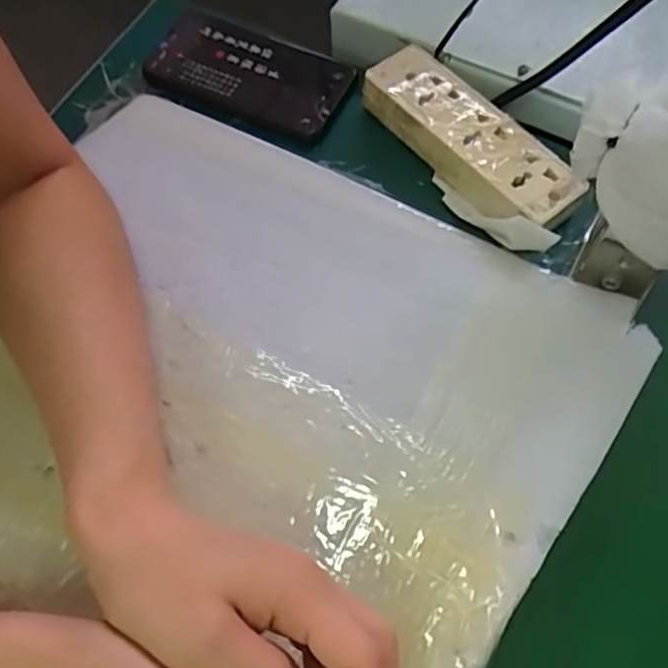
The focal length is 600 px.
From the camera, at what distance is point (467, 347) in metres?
0.37

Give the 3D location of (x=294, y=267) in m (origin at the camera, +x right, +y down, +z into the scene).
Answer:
(-0.026, -0.044, 0.398)

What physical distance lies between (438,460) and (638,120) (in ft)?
0.67

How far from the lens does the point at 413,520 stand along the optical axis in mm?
332

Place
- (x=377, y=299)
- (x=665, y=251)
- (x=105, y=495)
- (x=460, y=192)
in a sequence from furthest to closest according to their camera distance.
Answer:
(x=460, y=192) > (x=377, y=299) > (x=665, y=251) > (x=105, y=495)

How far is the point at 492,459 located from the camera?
0.34 meters

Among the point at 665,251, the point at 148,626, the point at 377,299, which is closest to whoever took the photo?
the point at 148,626

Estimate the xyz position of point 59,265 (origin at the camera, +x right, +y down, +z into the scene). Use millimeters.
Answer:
(-147, -37, 324)

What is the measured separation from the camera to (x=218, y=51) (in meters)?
0.48

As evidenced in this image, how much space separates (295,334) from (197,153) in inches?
6.34

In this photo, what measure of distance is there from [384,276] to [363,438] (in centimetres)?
10.6

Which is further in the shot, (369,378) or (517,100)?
(517,100)

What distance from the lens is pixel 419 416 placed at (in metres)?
0.35

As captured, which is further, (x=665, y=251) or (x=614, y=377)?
(x=614, y=377)

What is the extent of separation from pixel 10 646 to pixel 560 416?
11.36 inches

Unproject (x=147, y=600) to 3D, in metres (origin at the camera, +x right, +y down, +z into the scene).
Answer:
(-0.072, 0.102, 0.231)

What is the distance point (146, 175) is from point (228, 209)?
0.07m

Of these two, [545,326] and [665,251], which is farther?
[545,326]

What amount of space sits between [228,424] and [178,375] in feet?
0.15

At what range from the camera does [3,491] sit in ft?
1.15

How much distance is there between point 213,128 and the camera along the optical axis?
17.65 inches

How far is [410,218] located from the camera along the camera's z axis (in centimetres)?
41.5

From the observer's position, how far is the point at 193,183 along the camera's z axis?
42.8cm
